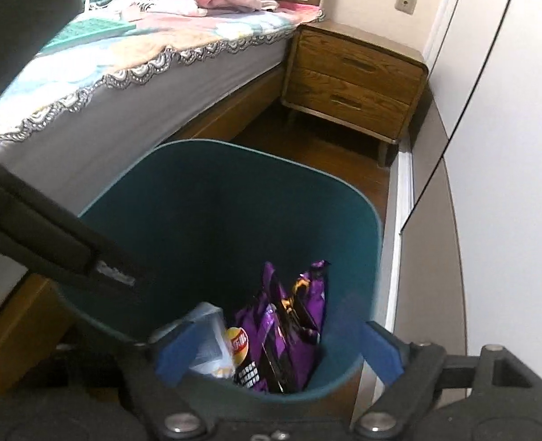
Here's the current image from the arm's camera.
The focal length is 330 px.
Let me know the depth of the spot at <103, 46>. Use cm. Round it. Approx. 46 cm.
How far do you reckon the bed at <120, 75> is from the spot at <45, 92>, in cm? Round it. Approx. 12 cm.
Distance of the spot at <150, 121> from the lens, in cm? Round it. Approx. 53 cm.
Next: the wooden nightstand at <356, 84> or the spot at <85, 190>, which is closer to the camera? The spot at <85, 190>.
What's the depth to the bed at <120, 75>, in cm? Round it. Approx. 41 cm.
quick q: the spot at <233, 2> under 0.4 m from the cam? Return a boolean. False
